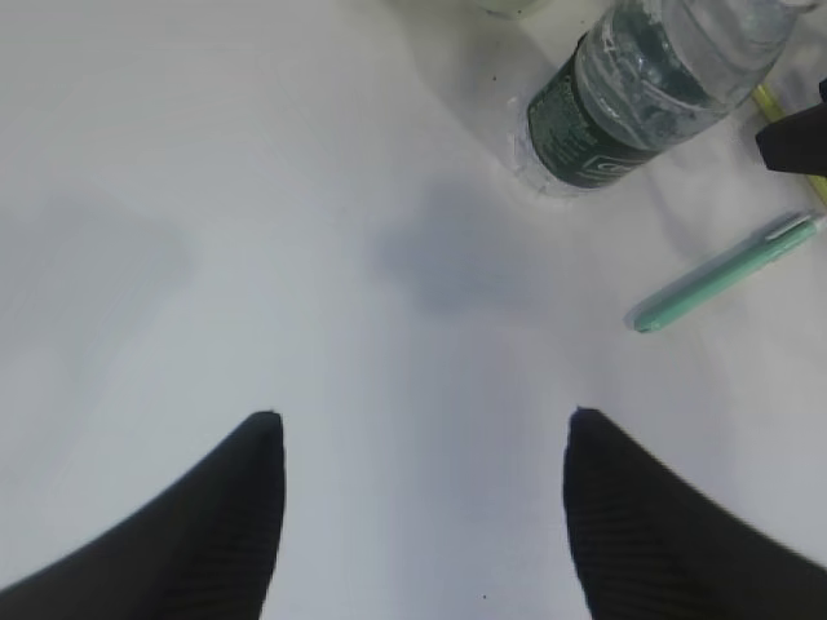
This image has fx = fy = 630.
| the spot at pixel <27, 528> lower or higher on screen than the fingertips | lower |
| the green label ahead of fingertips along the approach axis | 0.18 metres |
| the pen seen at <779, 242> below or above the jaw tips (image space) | above |
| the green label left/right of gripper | right |
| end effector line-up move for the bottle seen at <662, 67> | right: 0.08 metres, then up: 0.06 metres |
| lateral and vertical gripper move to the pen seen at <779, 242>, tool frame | right: 0.19 metres, then down: 0.03 metres |
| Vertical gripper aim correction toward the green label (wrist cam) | up |
